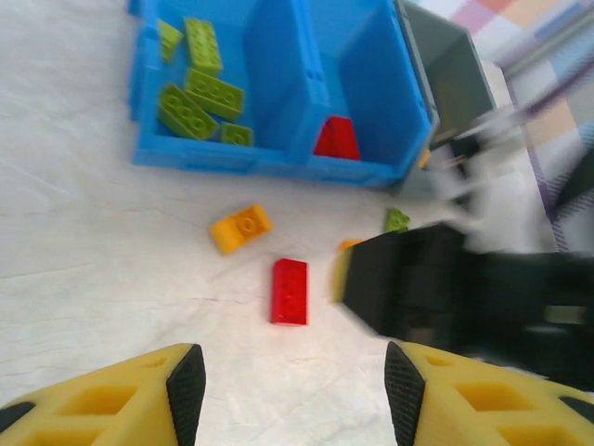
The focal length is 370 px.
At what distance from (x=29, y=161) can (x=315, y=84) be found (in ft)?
0.842

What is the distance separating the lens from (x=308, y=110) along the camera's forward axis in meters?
0.334

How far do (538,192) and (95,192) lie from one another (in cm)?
79.4

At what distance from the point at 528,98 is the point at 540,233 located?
36.7cm

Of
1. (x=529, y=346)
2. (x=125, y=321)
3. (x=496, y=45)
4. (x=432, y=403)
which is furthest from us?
(x=496, y=45)

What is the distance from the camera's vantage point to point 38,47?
0.338 meters

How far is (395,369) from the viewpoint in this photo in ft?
0.279

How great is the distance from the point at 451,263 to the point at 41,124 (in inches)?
13.63

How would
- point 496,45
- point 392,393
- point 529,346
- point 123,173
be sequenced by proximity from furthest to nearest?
point 496,45 → point 123,173 → point 529,346 → point 392,393

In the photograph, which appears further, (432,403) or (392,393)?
(392,393)

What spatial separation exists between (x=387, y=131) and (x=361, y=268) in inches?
11.31

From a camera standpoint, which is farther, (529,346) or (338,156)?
(338,156)

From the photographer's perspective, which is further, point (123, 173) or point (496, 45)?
point (496, 45)

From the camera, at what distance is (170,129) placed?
370 millimetres

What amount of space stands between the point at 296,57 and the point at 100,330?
299mm

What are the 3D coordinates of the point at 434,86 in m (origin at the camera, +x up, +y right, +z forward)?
(0.217, 0.227, 0.573)

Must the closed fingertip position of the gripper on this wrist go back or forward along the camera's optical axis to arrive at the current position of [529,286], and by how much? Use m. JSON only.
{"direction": "forward", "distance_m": 0.064}

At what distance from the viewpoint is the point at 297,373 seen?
1.176 ft

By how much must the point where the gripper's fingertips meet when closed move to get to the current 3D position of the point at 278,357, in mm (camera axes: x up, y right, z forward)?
(-94, -13, 261)

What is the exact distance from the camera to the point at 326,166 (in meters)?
0.390

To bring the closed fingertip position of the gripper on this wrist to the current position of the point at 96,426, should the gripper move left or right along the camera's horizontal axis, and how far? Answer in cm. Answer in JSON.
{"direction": "left", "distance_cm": 3.1}

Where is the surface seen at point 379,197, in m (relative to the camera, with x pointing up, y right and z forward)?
(0.036, 0.119, 0.497)

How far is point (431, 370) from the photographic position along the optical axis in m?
0.072

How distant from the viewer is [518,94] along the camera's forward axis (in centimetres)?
87.2

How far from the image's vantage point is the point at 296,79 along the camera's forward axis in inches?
13.80

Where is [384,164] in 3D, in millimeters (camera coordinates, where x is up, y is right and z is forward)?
(74, 116, 454)

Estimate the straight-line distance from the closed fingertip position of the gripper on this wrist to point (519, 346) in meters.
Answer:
0.115
